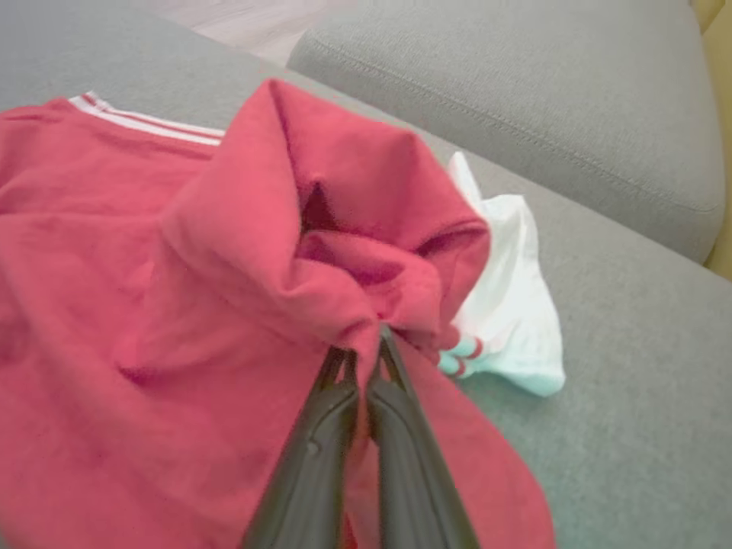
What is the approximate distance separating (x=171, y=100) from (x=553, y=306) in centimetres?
26.3

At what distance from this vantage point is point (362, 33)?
0.467 meters

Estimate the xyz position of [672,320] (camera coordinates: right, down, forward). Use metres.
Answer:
(0.167, 0.025, 0.202)

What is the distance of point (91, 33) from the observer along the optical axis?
1.011 feet

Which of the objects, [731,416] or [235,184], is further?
[731,416]

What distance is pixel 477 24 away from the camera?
495mm

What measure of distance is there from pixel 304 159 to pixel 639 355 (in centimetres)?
17.8

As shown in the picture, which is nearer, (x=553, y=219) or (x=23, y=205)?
(x=23, y=205)

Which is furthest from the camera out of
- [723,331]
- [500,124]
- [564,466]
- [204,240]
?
[500,124]

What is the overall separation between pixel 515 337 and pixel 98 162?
21.4cm

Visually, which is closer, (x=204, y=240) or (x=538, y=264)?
(x=204, y=240)

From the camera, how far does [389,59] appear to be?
44.8 centimetres

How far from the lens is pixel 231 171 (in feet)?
0.351

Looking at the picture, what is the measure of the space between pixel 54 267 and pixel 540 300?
0.666 ft

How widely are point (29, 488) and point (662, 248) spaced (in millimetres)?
363

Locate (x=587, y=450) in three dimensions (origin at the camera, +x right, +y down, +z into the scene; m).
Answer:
(0.086, 0.068, 0.141)

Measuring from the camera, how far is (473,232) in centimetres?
11.9

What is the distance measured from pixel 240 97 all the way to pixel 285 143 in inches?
7.39

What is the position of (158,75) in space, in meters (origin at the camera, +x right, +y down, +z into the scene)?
(-0.148, -0.142, 0.272)

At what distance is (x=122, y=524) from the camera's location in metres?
0.099

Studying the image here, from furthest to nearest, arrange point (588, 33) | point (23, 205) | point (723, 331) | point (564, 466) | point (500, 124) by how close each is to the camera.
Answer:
1. point (588, 33)
2. point (500, 124)
3. point (723, 331)
4. point (23, 205)
5. point (564, 466)

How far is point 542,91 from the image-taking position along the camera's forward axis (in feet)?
1.400

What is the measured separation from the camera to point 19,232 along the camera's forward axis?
136 millimetres
